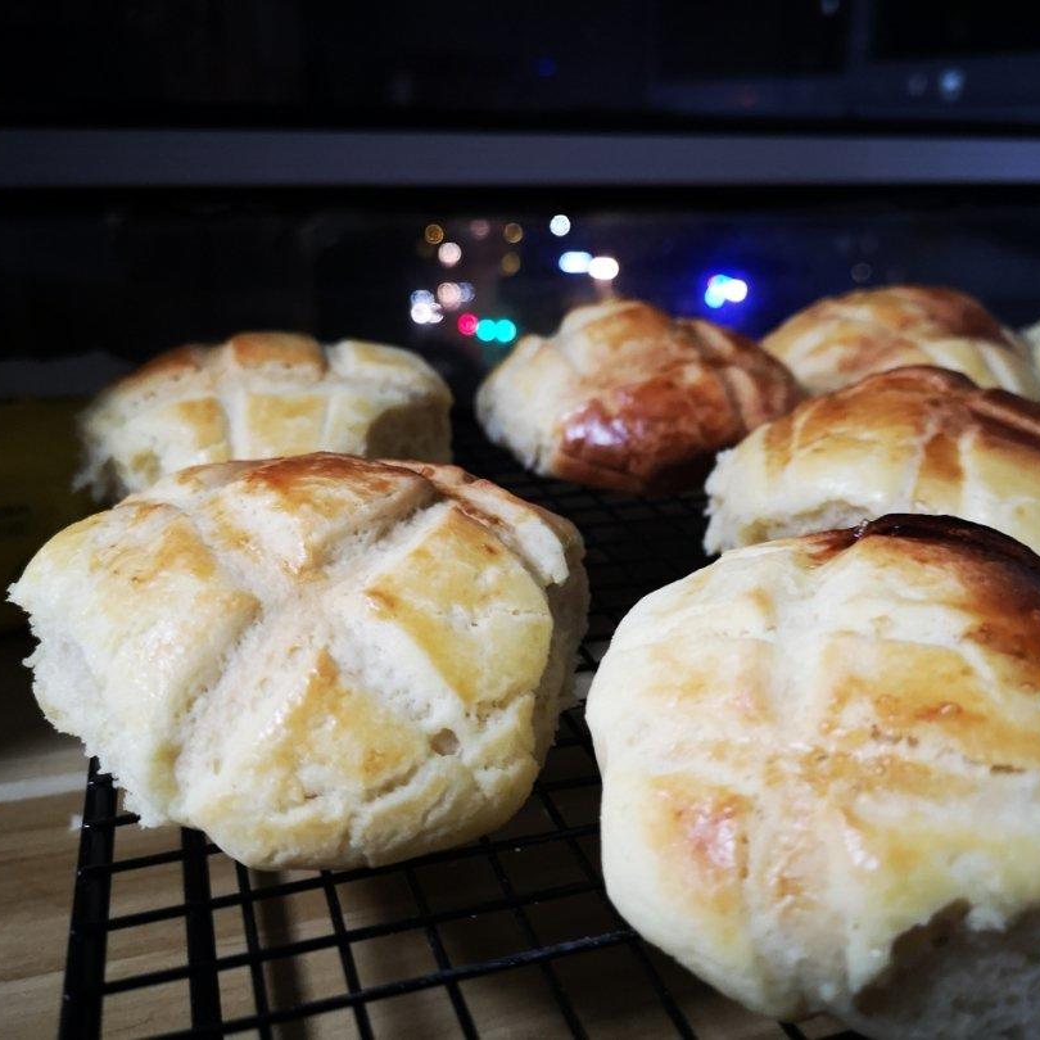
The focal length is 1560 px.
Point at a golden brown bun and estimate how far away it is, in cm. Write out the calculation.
Position in the image: (312, 654)
Opposite edges: (41, 645), (570, 661)
Size in the image = sqrt((570 - 41)^2 + (661 - 645)^2) = 529 px
Real size: about 7.8 cm
Depth = focal length * real size / size in the image = 1560 * 7.8 / 529 = 23.0 cm
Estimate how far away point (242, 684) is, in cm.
22.7
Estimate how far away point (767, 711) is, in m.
0.21
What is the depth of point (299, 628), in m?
0.23
